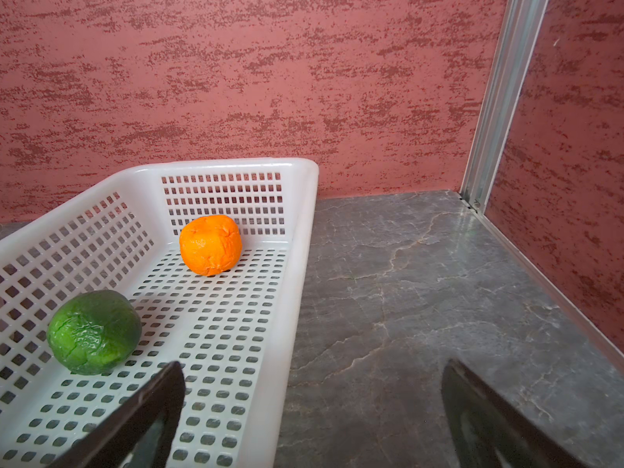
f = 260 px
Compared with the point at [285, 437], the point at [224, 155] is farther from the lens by 26 cm.
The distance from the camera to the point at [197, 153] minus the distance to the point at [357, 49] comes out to 8 cm.
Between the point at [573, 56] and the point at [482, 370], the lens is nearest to the point at [482, 370].
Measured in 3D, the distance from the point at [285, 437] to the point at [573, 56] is 47 cm.
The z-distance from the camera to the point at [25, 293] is 21 cm.
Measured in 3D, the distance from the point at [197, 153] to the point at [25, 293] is 29 cm.
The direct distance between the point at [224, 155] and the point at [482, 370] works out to 43 cm.
